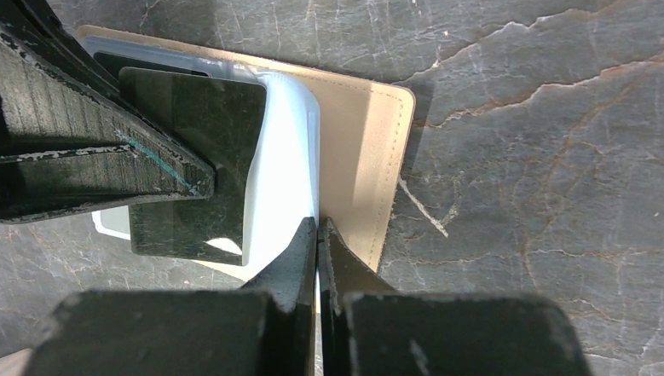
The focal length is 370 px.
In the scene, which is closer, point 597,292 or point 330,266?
point 330,266

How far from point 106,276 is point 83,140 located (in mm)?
126

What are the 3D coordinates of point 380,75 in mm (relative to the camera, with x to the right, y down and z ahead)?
(17, -40, 132)

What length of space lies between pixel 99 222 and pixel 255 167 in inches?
4.63

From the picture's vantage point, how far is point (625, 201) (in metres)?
0.117

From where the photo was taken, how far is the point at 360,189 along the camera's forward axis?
0.472 ft

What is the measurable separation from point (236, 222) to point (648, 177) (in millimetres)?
147

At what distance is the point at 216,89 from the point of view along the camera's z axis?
0.141 meters

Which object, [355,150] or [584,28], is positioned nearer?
[584,28]

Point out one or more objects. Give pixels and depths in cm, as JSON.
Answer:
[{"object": "sleeve", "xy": [283, 164], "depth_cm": 15.0}, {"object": "black credit card", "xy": [192, 114], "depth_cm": 14.4}, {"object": "beige backing", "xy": [363, 147], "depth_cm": 13.9}]

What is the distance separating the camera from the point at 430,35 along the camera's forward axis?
12.3 centimetres

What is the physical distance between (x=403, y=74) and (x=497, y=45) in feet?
0.100

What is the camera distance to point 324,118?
0.140m

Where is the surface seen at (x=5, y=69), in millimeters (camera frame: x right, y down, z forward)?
(-103, -37, 112)

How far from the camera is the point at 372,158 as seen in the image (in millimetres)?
139

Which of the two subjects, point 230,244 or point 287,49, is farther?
point 230,244

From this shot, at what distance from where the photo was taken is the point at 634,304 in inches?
4.92

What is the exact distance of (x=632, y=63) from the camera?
0.352 feet
